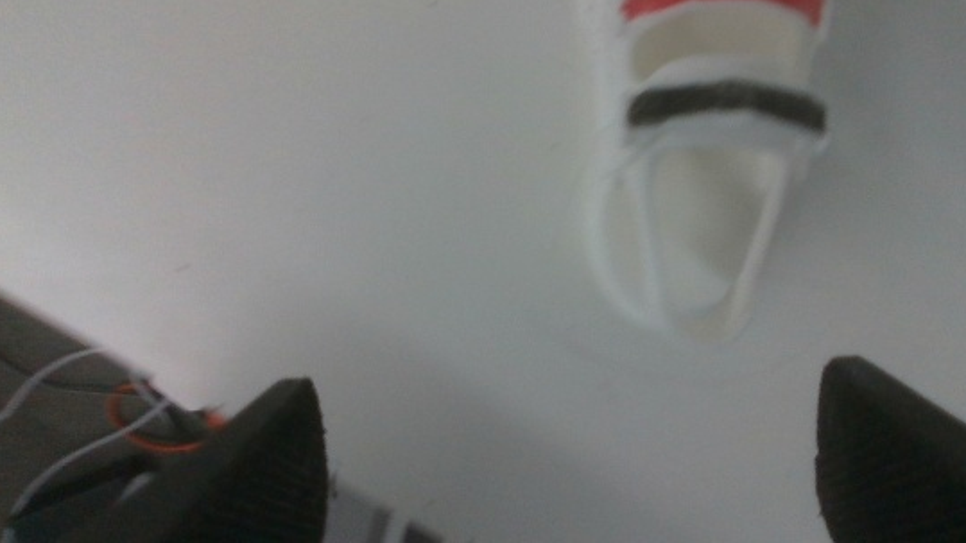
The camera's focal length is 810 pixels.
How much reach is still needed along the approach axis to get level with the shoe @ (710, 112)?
5.1 cm
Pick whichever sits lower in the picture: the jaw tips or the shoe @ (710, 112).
The jaw tips
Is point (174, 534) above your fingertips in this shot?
No
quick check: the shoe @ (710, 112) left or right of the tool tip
Right
